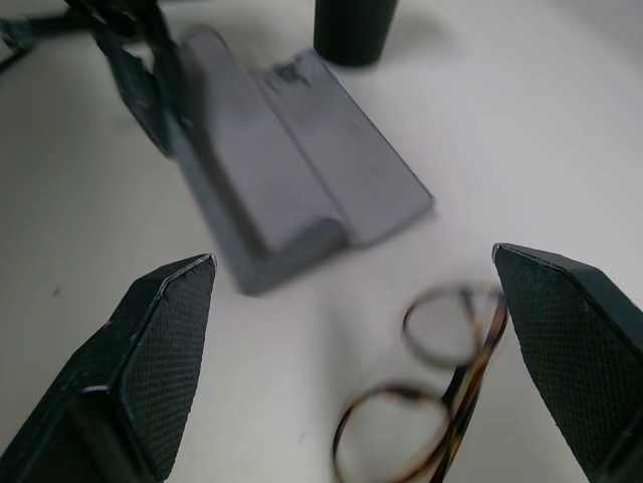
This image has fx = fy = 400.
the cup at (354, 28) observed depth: 11.7 inches
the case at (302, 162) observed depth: 8.5 inches
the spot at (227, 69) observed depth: 9.7 inches
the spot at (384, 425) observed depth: 6.7 inches
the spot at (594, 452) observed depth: 2.6 inches
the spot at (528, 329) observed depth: 3.4 inches
